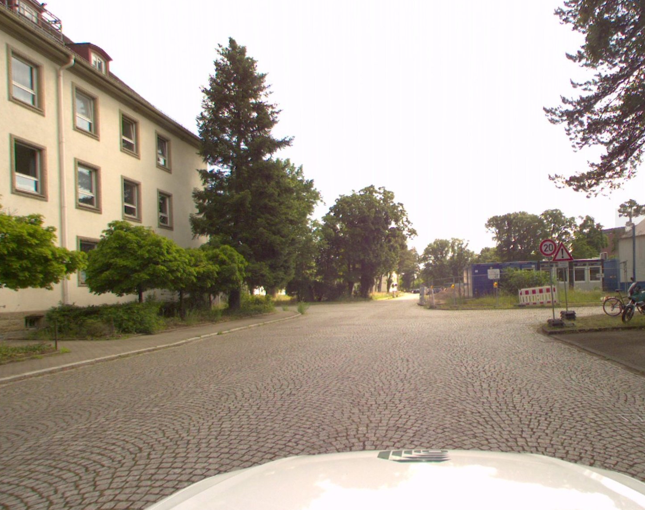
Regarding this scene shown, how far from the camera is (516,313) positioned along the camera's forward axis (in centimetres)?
1996

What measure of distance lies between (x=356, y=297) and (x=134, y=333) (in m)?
50.7

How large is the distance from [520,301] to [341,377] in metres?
19.3

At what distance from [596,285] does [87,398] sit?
1242 inches

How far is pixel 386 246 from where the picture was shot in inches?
2751

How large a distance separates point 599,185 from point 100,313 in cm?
2075

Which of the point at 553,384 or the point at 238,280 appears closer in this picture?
the point at 553,384

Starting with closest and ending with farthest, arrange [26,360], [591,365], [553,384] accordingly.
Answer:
[553,384], [591,365], [26,360]

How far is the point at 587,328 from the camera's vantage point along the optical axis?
477 inches

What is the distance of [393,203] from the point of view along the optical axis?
6372 cm

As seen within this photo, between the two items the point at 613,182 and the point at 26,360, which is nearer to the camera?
the point at 26,360

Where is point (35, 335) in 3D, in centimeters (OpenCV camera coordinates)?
(-1075, 317, 1902)

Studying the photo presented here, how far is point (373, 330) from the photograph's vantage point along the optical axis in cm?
1526

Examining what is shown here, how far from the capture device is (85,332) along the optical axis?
17695mm

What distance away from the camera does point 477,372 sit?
6.92m

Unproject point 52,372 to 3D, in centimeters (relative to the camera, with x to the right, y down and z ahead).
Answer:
(-595, 269, 1106)

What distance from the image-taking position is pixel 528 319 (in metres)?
16.8

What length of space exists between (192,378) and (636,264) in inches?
1246

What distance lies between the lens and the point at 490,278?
3009cm

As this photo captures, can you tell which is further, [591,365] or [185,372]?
[185,372]

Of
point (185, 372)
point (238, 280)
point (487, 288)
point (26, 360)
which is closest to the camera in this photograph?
point (185, 372)

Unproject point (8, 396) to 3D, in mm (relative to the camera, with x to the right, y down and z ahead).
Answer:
(-5086, 2376, 8236)

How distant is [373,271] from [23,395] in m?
59.0
